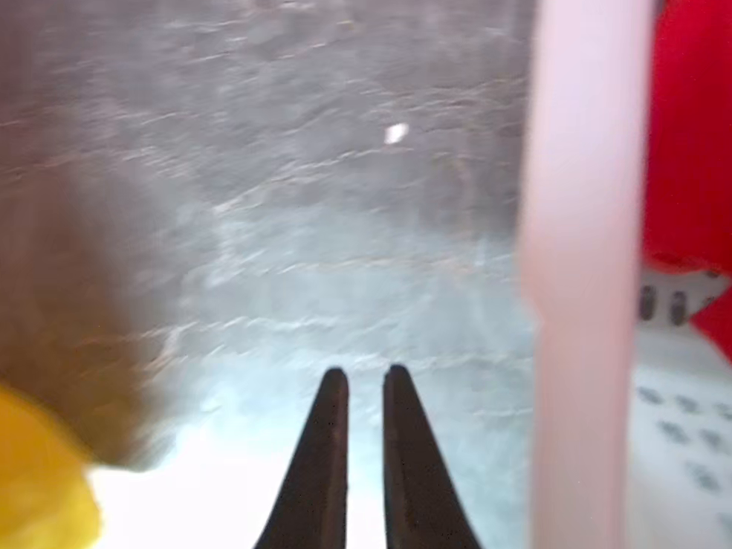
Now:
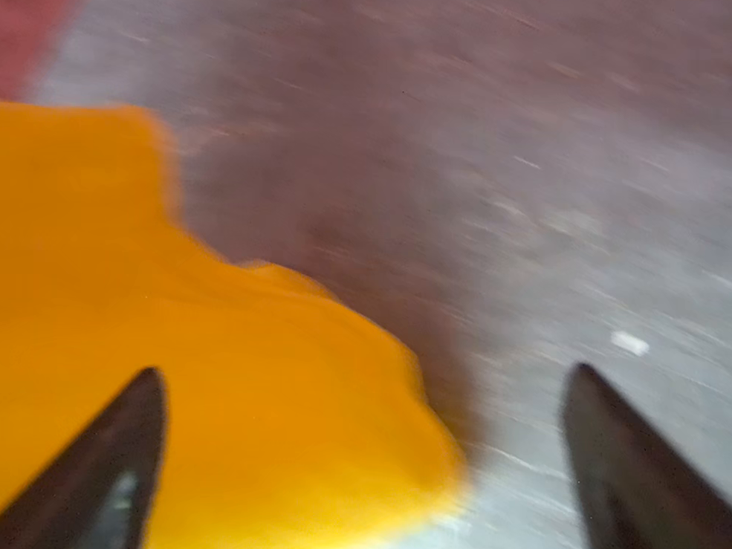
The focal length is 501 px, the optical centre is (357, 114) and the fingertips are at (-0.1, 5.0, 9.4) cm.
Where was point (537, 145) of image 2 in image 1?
out of view
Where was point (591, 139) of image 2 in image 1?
out of view
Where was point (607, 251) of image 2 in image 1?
[358, 24]
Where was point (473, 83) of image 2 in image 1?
out of view
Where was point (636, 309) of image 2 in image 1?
[400, 89]
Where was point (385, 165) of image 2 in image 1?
out of view
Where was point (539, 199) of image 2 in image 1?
out of view
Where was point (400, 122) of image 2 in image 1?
out of view
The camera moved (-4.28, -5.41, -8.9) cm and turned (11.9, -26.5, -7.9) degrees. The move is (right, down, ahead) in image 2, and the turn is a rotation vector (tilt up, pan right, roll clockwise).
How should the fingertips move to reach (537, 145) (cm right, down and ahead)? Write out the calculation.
Same point in image 1: out of view, so can't triangulate
Depth by eye ≈ 29.7 cm
Right of the camera = (x − centre x) × depth / focal length = (537 − 357) × 29.7 / 501 = 10.7 cm
Down from the camera = (y − centre y) × depth / focal length = (145 − 114) × 29.7 / 501 = 1.8 cm
Offset = (right, down, depth) − fingertips = (10.7, 1.8, 29.7) − (-0.1, 5.0, 9.4) = (10.8, -3.2, 20.3) cm
If I closed now, would that point be between the fingertips? no
